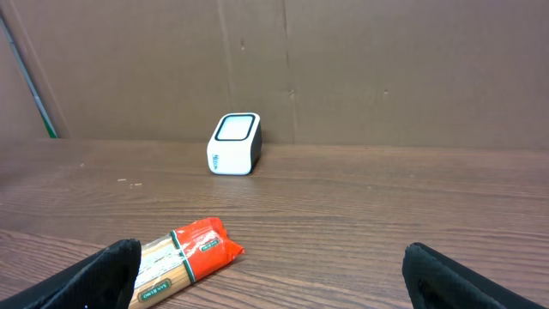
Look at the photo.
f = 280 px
lateral offset of the white barcode scanner at pixel (235, 142) from the gripper fingers?
73 mm left

What's the spacing between the jaw tips and the small orange packet at pixel (195, 250)?
254 mm

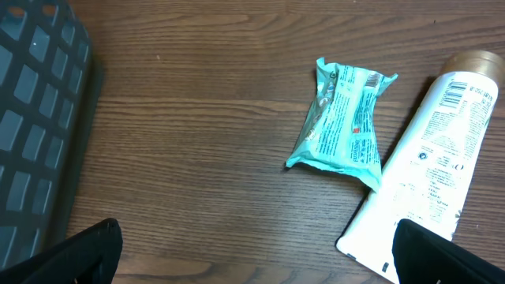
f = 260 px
lateral offset of the white barcode label at pixel (456, 87) from the gripper fingers?
173 mm right

What's the spacing between the jaw tips and the teal packet at pixel (335, 147)?
146 mm

